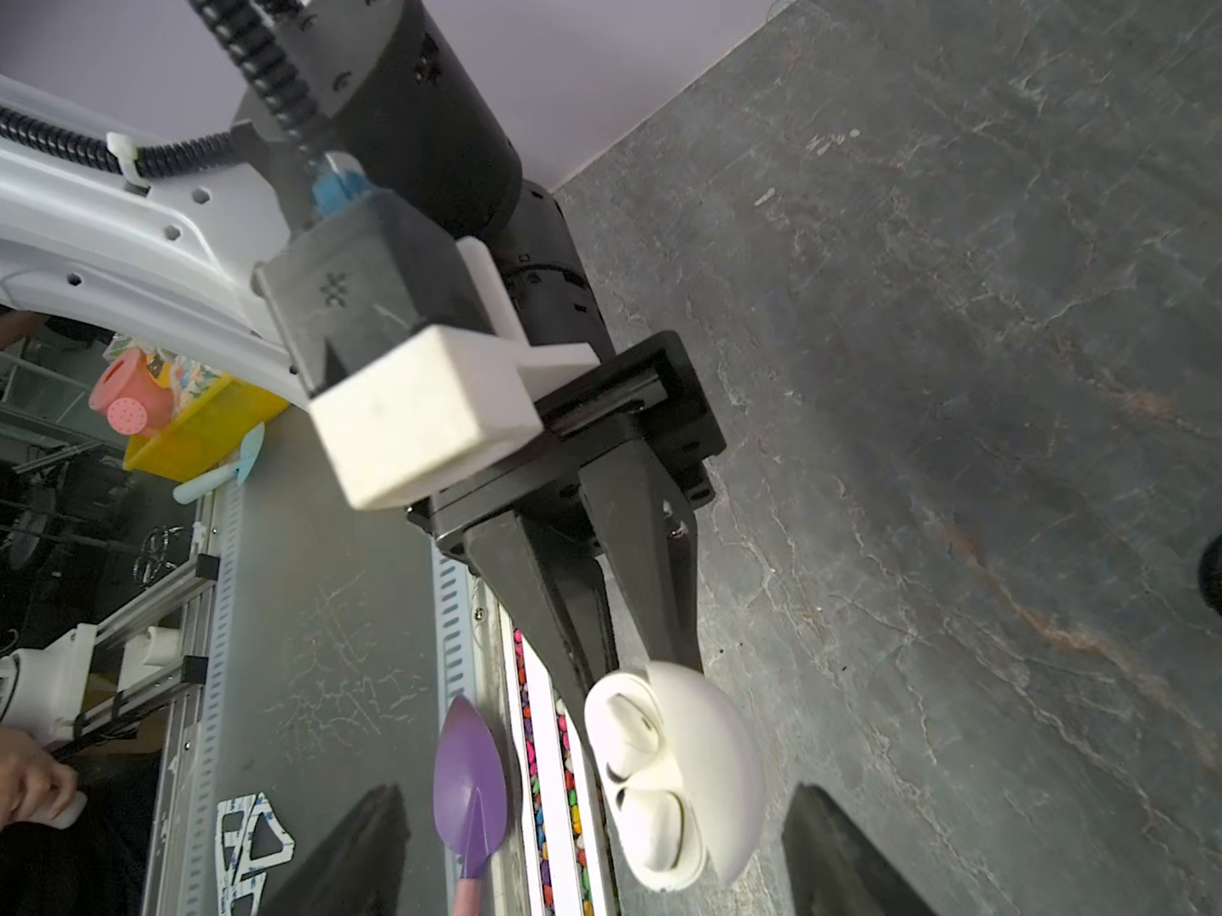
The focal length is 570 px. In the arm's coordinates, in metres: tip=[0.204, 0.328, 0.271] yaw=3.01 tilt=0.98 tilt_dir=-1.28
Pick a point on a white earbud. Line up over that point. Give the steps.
White earbud: at (647, 812)
Spot straight below the gripper: (682, 799)
Gap right in the image ≈ -0.011 m
Gap up in the image ≈ -0.003 m
Image right, in the arm's axes = (cos(yaw), sin(yaw)) = (cos(3.01), sin(3.01)) = (-0.991, 0.131)
Image up, in the arm's axes = (-sin(yaw), cos(yaw)) = (-0.131, -0.991)
Move = gap right · image right + gap up · image up = -0.011 · (-0.991, 0.131) + (-0.003) · (-0.131, -0.991) = (0.011, 0.002) m
Target = tip + move = (0.204, 0.328) + (0.011, 0.002) = (0.215, 0.330) m
Length of the move = √(0.011² + 0.002²) = 0.011 m
Lined up before the move (within 0.02 m)? 0.011 < 0.02, so yes
